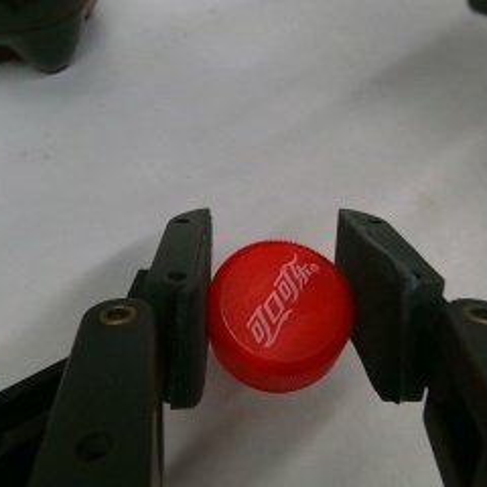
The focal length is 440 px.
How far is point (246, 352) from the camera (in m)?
0.084
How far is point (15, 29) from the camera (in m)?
0.121
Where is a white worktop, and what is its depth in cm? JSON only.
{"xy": [15, 183], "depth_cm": 12.6}
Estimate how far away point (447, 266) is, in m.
0.149
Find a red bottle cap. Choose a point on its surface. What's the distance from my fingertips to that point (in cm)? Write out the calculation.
Where the fingertips would meet: pixel (281, 273), depth ≈ 11.4 cm
Red bottle cap: pixel (281, 313), depth ≈ 8.8 cm
Ahead = object depth − fingertip depth = 8.8 − 11.4 = -2.6 cm
Right of the fingertips ≈ -0.2 cm
Down from the fingertips ≈ 0.6 cm
Distance = √(ahead² + right² + down²) = √((-2.6)² + (-0.2)² + 0.6²) = 2.7 cm
